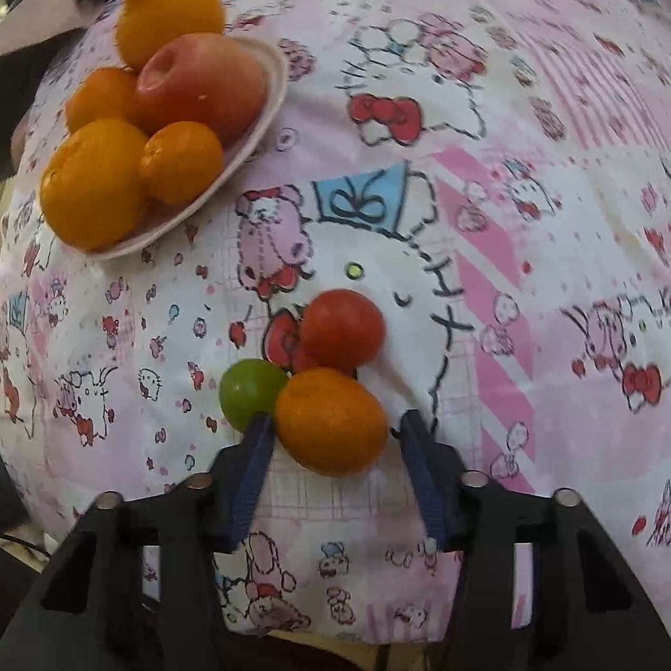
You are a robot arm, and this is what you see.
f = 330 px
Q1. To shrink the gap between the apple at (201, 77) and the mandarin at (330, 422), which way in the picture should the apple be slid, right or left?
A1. right

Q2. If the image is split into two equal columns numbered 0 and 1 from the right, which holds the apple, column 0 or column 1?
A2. column 1

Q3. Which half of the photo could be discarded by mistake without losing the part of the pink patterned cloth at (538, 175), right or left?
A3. left

